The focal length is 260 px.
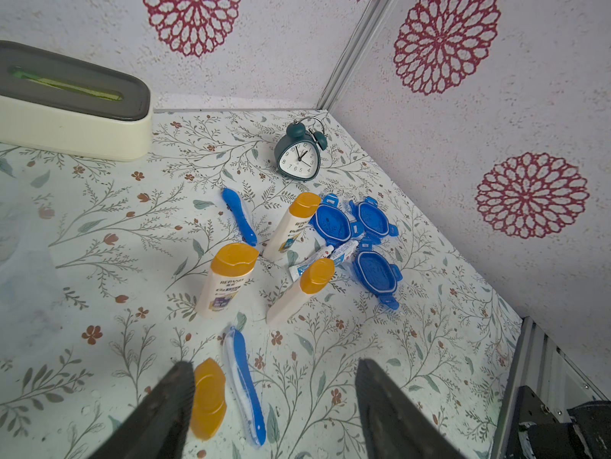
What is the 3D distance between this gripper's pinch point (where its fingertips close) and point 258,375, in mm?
222

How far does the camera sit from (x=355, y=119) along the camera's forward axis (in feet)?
2.624

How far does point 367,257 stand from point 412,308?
0.111 meters

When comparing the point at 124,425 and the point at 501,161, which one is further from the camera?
the point at 501,161

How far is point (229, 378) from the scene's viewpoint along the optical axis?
0.885 ft

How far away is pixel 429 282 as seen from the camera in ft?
1.759

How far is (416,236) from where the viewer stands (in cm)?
60.9

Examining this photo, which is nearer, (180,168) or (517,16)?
(180,168)

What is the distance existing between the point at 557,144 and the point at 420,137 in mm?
253

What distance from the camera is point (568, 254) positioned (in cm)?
58.1

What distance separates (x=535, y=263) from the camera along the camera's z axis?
0.617 metres

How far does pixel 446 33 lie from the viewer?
1.975 feet

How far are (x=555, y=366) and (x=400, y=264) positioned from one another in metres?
0.382

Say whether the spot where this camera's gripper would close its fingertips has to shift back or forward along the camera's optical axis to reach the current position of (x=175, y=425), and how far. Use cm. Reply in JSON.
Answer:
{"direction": "back", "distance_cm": 1.8}

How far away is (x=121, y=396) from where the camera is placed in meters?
0.219

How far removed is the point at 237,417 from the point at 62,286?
21.7 cm

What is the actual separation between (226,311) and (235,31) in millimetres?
482

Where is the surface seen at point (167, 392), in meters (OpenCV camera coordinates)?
(-0.042, 0.046, 0.074)

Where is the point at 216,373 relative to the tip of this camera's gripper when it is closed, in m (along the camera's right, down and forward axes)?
(-0.051, 0.040, 0.072)

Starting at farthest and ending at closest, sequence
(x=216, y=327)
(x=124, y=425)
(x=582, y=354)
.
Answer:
(x=582, y=354) → (x=216, y=327) → (x=124, y=425)

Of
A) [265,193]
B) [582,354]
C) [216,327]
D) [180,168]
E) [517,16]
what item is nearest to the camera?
[216,327]

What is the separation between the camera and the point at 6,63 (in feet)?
0.861

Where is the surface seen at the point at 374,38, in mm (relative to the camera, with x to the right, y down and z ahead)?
(180, -474, 696)

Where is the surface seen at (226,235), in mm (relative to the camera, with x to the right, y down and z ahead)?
(-119, 8, 369)

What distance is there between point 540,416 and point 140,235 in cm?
65.7

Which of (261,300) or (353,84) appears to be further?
(353,84)

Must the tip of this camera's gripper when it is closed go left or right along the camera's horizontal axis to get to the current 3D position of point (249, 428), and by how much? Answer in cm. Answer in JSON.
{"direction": "left", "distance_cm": 4.8}
